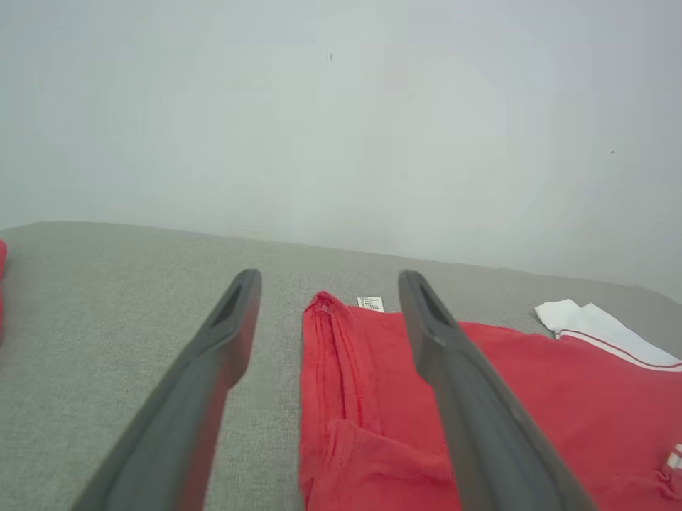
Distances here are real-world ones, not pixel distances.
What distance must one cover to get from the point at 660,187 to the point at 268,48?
2.726ft

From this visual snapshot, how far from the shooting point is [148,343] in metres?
0.250

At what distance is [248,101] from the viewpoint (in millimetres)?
546

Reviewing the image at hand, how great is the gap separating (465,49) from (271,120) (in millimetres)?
332

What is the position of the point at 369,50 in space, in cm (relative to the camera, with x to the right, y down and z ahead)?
(4.5, -32.0, 54.5)

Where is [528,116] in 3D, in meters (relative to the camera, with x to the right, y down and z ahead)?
(0.333, -0.248, 0.632)

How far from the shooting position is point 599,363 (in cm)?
34.0

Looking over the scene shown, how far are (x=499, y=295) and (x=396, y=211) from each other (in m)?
0.282

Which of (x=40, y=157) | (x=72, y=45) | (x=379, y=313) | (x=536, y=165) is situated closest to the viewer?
(x=379, y=313)

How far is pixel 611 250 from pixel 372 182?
1.920ft

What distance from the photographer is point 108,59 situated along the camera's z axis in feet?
1.605

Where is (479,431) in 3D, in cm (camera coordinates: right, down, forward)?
(2.6, 3.3, 6.4)

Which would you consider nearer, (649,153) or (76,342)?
(76,342)

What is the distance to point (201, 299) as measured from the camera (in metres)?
0.309

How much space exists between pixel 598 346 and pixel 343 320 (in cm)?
28.5

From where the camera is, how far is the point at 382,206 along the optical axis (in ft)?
2.172

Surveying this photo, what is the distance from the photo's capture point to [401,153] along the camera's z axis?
62.3cm

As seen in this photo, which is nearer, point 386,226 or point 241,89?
point 241,89

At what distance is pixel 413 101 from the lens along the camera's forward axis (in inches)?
23.17

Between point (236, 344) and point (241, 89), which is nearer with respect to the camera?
point (236, 344)

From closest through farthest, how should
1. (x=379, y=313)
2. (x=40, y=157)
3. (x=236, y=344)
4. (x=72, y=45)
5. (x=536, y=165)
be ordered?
(x=236, y=344) → (x=379, y=313) → (x=72, y=45) → (x=40, y=157) → (x=536, y=165)

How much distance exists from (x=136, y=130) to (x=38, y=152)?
0.549 ft

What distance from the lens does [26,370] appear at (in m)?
0.209
